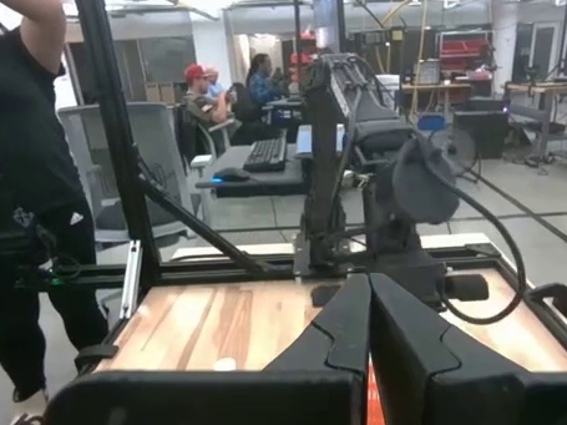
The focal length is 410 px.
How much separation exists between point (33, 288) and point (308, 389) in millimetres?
1013

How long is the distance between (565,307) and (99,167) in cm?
153.4

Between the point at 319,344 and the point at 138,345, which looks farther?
the point at 138,345

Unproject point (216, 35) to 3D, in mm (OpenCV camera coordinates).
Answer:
(-679, -1827, 4318)

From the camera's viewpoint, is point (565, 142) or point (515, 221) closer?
point (515, 221)

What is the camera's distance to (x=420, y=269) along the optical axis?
1.216 ft

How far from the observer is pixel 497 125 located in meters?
4.242

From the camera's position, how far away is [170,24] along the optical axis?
4301 millimetres

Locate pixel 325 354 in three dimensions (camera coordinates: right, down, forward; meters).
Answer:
(0.007, 0.022, 0.063)

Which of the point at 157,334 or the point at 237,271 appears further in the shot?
the point at 237,271

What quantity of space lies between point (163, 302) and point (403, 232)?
0.553 metres

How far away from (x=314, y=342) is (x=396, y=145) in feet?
1.301

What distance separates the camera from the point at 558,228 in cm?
287.8

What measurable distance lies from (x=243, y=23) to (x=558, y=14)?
3.204 m

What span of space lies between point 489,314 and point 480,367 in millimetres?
707

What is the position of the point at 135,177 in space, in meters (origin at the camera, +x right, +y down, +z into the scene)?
(-0.273, -0.065, 0.794)

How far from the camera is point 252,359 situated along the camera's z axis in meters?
0.631

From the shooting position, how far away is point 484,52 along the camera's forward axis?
3986 mm

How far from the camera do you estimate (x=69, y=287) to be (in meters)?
0.886

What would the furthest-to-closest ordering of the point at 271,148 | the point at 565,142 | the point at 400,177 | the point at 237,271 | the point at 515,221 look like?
1. the point at 565,142
2. the point at 515,221
3. the point at 271,148
4. the point at 237,271
5. the point at 400,177

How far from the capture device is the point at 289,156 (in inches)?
60.04

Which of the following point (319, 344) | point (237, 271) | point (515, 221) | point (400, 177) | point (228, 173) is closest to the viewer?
point (319, 344)

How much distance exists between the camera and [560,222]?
2.990 metres
